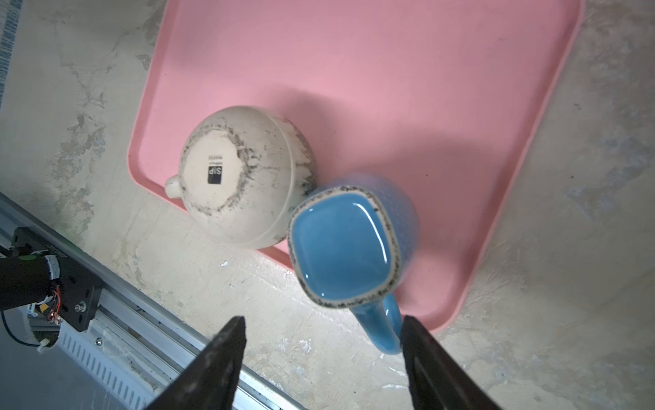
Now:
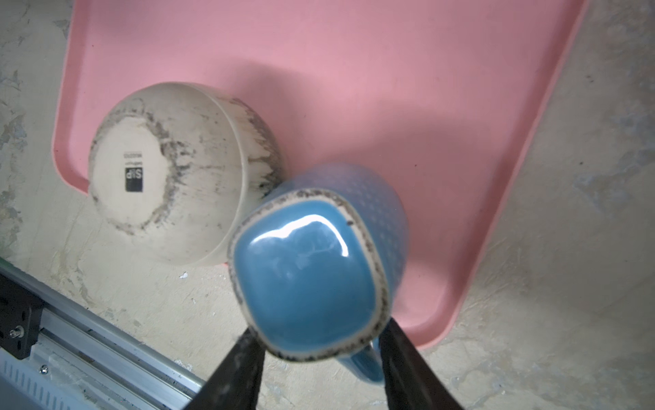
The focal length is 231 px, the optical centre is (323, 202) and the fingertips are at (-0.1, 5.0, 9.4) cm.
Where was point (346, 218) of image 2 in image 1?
[373, 206]
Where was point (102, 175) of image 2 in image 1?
[191, 171]
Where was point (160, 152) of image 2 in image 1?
[236, 156]
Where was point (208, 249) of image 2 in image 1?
[261, 231]
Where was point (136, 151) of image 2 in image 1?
[218, 154]
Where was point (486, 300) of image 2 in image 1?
[489, 295]
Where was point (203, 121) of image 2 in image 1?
[266, 134]
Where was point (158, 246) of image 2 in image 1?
[227, 225]
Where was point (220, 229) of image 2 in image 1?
[272, 215]
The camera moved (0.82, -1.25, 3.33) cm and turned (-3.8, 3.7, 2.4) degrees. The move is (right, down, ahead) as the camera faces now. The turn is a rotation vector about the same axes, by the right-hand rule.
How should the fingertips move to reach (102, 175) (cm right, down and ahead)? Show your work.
Same point in image 1: (191, 171)
Lens distortion: small
With the camera's turn undone = (191, 171) rotated by (3.8, -3.7, -2.4) degrees = (167, 160)
Disparity in x = 167 - 102 = 65 px
Pixels from centre = 167 - 323 = -156 px
Depth = (focal length * move right - pixels from centre * move ahead) / disparity = (231 * 0.82 - (-156) * 3.33) / 65 = (189.42 - (-519.48)) / 65 = 708.9 / 65 = 10.9 cm
Right of the camera = (x - centre x) * depth / focal length = (102 - 323) * 10.9 / 231 = -10.4 cm
Down from the camera = (y - centre y) * depth / focal length = (175 - 202) * 10.9 / 231 = -1.3 cm
Offset = (right, down, depth) - fingertips = (-10.4, -1.3, 10.9) - (-0.1, 5.0, 9.4) = (-10.3, -6.3, 1.5) cm
Would the fingertips close on that exact spot? no
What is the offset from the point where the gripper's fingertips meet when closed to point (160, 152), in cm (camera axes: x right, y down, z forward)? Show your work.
Same point in image 1: (236, 156)
Lens distortion: small
With the camera's turn undone = (236, 156) rotated by (3.8, -3.7, -2.4) degrees = (215, 143)
Disparity in x = 215 - 160 = 55 px
Pixels from centre = 215 - 323 = -108 px
Depth = (focal length * move right - pixels from centre * move ahead) / disparity = (231 * 0.82 - (-108) * 3.33) / 55 = (189.42 - (-359.64)) / 55 = 549.06 / 55 = 10.0 cm
Right of the camera ~ -7.1 cm
Down from the camera ~ -2.0 cm
Offset = (right, down, depth) - fingertips = (-7.1, -2.0, 10.0) - (-0.1, 5.0, 9.4) = (-7.0, -7.0, 0.6) cm
Would the fingertips close on that exact spot? no
